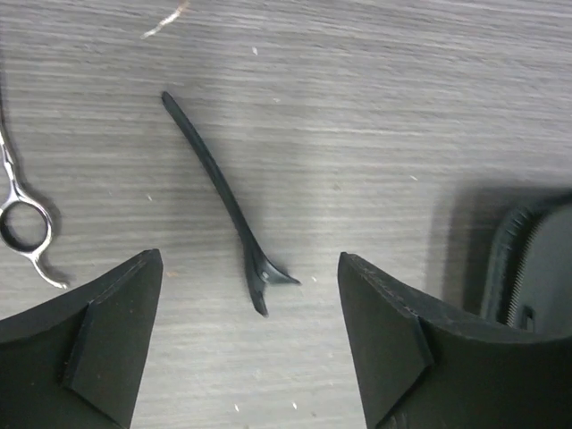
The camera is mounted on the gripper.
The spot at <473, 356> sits 6.3 cm from the camera.
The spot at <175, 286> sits 19.2 cm from the camera.
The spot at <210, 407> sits 21.0 cm from the camera.
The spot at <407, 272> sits 22.9 cm from the camera.
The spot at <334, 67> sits 19.4 cm from the camera.
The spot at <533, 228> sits 20.3 cm from the camera.
